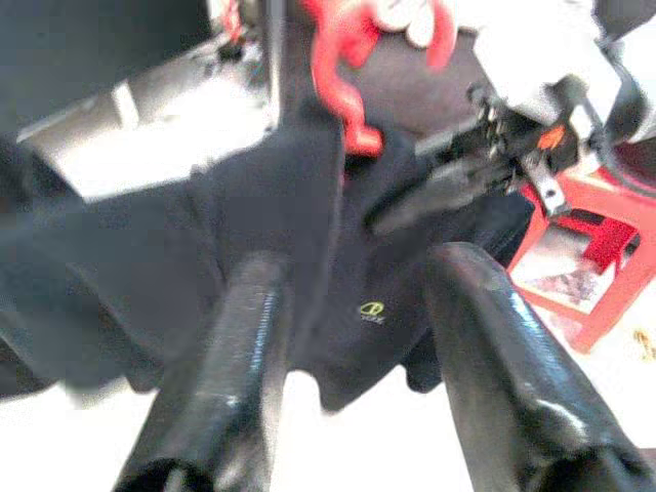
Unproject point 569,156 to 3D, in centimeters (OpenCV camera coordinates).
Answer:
(13.1, -4.8, 22.7)

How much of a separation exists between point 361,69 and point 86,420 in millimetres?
987

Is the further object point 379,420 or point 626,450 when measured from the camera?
point 379,420

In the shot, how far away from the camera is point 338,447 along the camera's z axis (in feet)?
2.573

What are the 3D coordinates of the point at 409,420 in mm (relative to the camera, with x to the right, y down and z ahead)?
(155, 352, 819)

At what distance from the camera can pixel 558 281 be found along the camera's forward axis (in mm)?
1035

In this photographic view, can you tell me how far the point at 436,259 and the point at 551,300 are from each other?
0.966 metres

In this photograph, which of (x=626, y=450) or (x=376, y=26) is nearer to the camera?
(x=626, y=450)

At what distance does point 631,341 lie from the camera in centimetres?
93.4

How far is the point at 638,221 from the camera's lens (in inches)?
29.09

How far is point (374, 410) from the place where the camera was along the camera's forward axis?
0.825 metres

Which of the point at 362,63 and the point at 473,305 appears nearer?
the point at 473,305

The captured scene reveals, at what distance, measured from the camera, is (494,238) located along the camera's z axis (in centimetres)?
30.1

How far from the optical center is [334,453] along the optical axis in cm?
77.8

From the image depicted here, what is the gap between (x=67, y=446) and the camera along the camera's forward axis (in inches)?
29.87

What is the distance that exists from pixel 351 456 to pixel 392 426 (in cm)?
9.8
